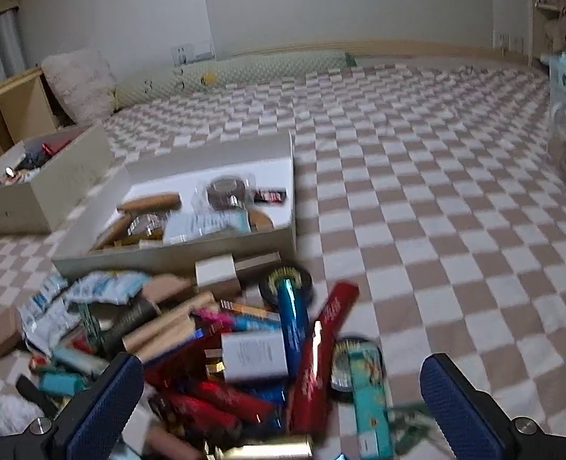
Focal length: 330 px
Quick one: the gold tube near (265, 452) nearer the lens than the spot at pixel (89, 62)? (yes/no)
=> Yes.
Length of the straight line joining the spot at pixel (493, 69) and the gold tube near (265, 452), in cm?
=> About 136.8 centimeters.
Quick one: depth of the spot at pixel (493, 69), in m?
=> About 0.957 meters.
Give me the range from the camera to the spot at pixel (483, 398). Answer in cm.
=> About 7.0 centimeters.
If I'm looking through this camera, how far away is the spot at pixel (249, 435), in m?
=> About 0.180 meters.
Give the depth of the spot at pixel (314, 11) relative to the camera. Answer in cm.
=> About 104.5 centimeters.
